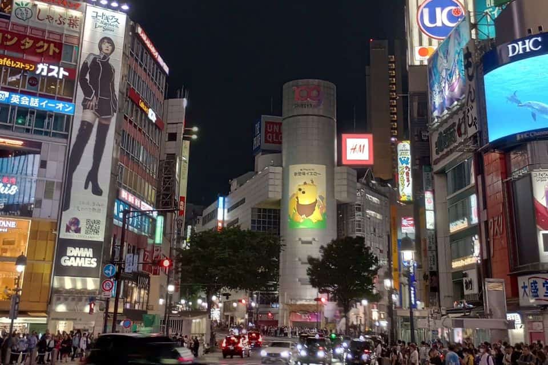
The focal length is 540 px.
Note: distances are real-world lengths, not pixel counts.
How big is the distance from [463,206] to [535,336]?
1466 centimetres

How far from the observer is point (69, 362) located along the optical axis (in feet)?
104

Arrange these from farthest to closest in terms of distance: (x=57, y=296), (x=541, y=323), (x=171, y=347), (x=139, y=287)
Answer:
(x=139, y=287) > (x=57, y=296) > (x=541, y=323) > (x=171, y=347)

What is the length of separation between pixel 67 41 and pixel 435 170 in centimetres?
3727

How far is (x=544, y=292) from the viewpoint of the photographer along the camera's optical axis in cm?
3123

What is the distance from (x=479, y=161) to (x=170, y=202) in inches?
1567

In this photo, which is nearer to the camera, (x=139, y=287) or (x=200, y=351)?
(x=200, y=351)

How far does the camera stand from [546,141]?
34.4 meters

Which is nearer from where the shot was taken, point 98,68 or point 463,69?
point 463,69

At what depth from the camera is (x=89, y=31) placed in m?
53.4

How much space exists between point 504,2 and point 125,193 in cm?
4039

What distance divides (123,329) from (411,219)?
31048 millimetres

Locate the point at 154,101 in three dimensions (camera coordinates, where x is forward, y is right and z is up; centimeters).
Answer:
(6662, -1479, 999)

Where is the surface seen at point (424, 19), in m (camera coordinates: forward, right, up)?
(60.69, 16.94, 18.42)

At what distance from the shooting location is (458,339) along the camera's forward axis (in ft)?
132

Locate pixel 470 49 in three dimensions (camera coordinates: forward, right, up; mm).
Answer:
(41406, 15067, 10242)

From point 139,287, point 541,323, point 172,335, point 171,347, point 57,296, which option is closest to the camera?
point 171,347

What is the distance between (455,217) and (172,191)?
119 ft

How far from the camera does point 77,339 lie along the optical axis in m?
34.2

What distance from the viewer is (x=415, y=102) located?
197 feet

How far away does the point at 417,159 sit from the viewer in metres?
58.7

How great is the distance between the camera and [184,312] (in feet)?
170

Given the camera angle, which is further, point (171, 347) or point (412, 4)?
point (412, 4)
